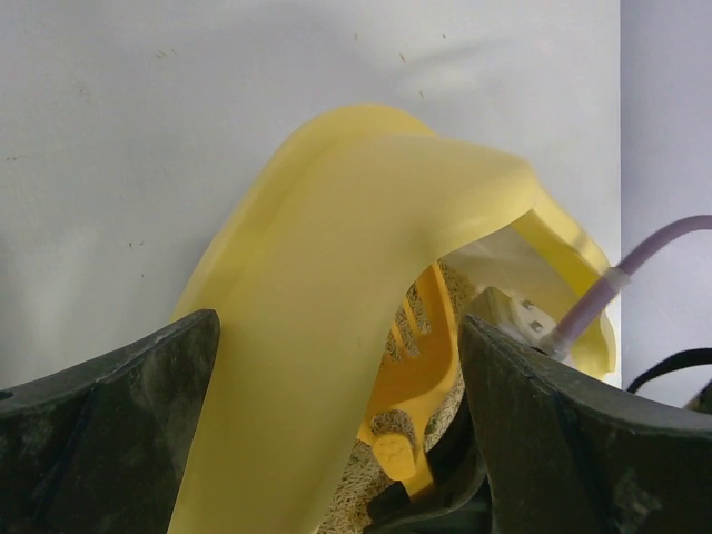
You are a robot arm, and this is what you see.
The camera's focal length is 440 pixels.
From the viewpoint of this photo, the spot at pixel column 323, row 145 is 17.1 cm away.
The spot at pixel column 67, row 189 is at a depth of 19.0 cm.
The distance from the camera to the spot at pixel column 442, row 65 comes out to 32.7 cm.
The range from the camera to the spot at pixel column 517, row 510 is 10.8 cm.
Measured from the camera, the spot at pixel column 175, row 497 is 9.8 cm away.
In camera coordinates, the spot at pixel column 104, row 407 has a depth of 7.4 cm.
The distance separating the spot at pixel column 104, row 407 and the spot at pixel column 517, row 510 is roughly 9.8 cm.
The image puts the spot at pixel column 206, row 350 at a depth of 12.5 cm.
